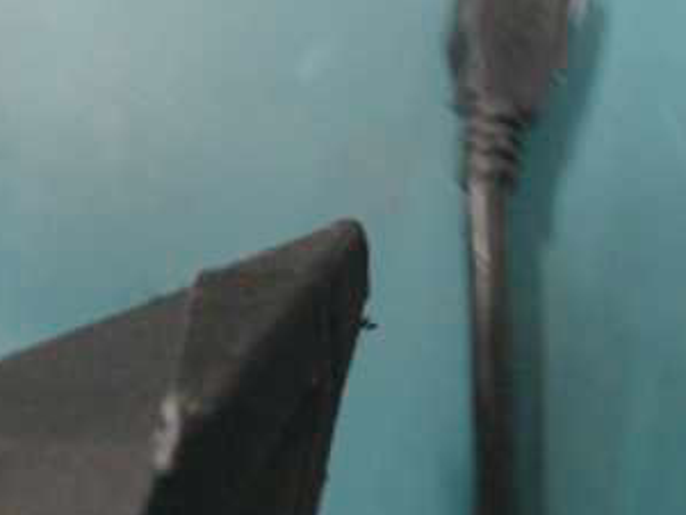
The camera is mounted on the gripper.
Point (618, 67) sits 20.3 cm from the camera.
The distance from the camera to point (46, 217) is 20.3 cm.
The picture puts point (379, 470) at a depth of 18.0 cm.
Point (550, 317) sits 18.6 cm from the camera.
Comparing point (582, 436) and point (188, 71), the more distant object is point (188, 71).
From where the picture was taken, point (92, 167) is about 20.5 cm away.
